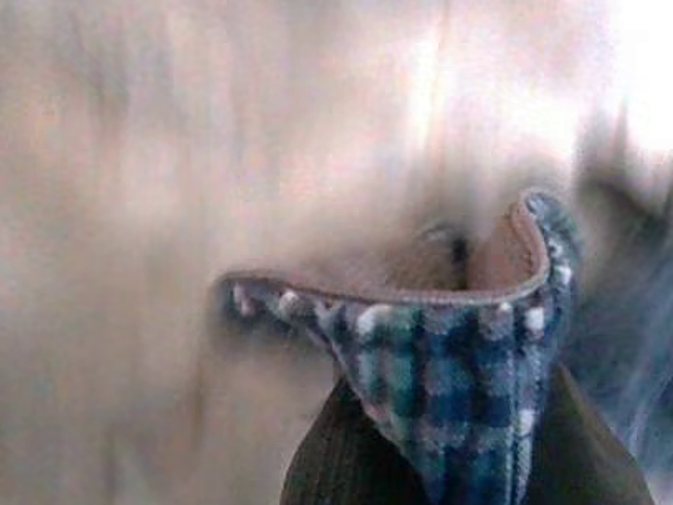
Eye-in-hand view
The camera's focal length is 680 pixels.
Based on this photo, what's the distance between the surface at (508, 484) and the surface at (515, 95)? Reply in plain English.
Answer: A straight line from the surface at (508, 484) to the surface at (515, 95) would be 792 mm long.
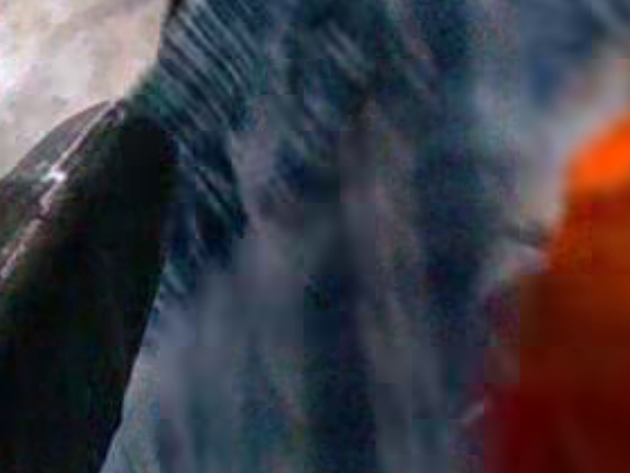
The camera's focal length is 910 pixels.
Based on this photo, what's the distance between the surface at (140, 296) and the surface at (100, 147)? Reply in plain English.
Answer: A straight line from the surface at (140, 296) to the surface at (100, 147) would be 17 mm long.
